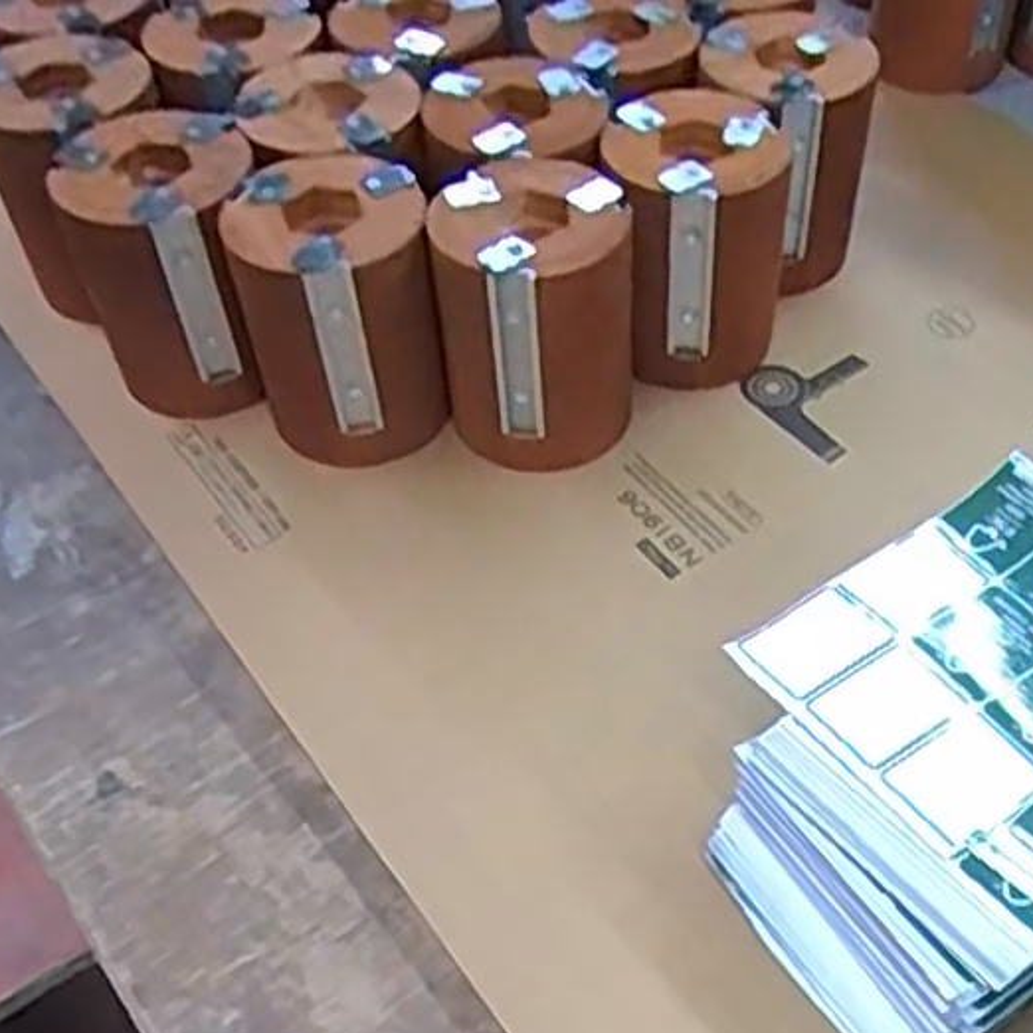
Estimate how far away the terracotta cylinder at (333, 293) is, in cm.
52.6
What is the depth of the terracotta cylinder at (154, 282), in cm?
54.5
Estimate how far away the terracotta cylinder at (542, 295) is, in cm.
52.6
